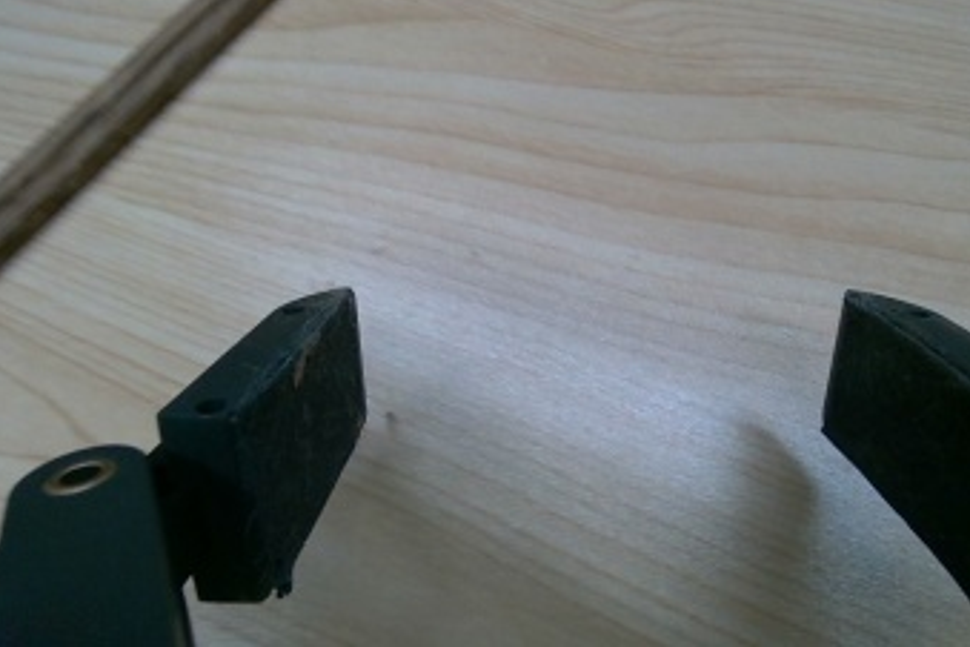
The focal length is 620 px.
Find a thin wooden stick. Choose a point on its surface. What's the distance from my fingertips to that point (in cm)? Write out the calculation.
Where the fingertips would meet: pixel (591, 339), depth ≈ 11.2 cm
Thin wooden stick: pixel (18, 204), depth ≈ 12.9 cm
Forward = object depth − fingertip depth = 12.9 − 11.2 = 1.7 cm
Right of the fingertips ≈ -11.9 cm
Down from the fingertips ≈ -2.7 cm
Total distance = √(forward² + right² + down²) = √(1.7² + (-11.9)² + (-2.7)²) = 12.3 cm
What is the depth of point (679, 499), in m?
0.105
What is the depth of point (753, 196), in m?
0.140
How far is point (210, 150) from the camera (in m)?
0.143
